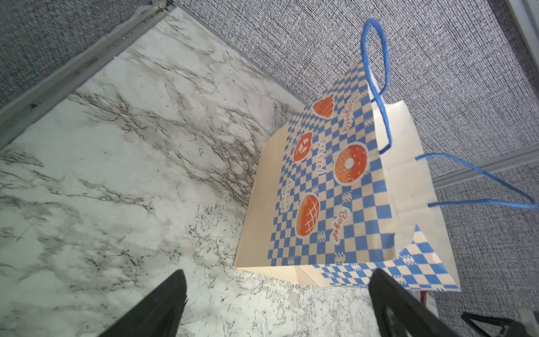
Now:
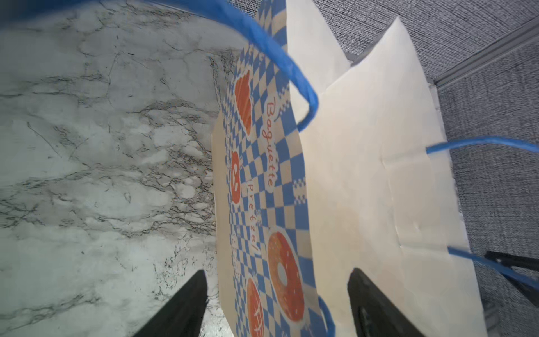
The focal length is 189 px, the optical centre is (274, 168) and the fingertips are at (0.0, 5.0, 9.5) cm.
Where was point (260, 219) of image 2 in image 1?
[330, 152]
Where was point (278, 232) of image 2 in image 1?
[350, 145]
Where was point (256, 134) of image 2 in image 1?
[337, 113]
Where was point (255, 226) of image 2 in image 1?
[322, 159]
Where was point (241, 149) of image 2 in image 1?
[318, 126]
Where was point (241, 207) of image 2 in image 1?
[307, 157]
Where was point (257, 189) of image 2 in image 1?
[330, 139]
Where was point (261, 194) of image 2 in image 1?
[334, 139]
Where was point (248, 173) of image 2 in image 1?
[323, 135]
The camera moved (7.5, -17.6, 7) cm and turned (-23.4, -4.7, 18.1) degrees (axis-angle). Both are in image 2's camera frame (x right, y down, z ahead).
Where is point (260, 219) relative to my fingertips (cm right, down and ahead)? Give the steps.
Same point in image 1: (330, 152)
Lens distortion: small
Without the rotation = (330, 152) rotated by (23.4, 4.7, -18.1) degrees = (334, 42)
Shift in y = 42 − 219 = -177 px
Pixels from centre = 42 − 168 = -126 px
Depth = (focal length × move down − pixels from centre × move ahead) / shift = (189 × (-17.6) − (-126) × 7) / (-177) = (-3326.4 − (-882)) / (-177) = -2444.4 / (-177) = 13.8 cm
Right of the camera ≈ -1.0 cm
Down from the camera ≈ 3.5 cm
Offset = (right, down, depth) − fingertips = (-1.0, 3.5, 13.8) − (0.0, 5.0, 9.5) = (-1.0, -1.5, 4.3) cm
Between the fingers? no
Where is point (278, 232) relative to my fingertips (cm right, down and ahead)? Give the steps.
Same point in image 1: (350, 145)
Lens distortion: small
Without the rotation = (350, 145) rotated by (23.4, 4.7, -18.1) degrees = (357, 23)
Shift in y = 23 − 232 = -209 px
Pixels from centre = 23 − 168 = -145 px
Depth = (focal length × move down − pixels from centre × move ahead) / shift = (189 × (-17.6) − (-145) × 7) / (-209) = (-3326.4 − (-1015)) / (-209) = -2311.4 / (-209) = 11.1 cm
Right of the camera ≈ 0.2 cm
Down from the camera ≈ 3.5 cm
Offset = (right, down, depth) − fingertips = (0.2, 3.5, 11.1) − (0.0, 5.0, 9.5) = (0.2, -1.5, 1.6) cm
Between the fingers? no
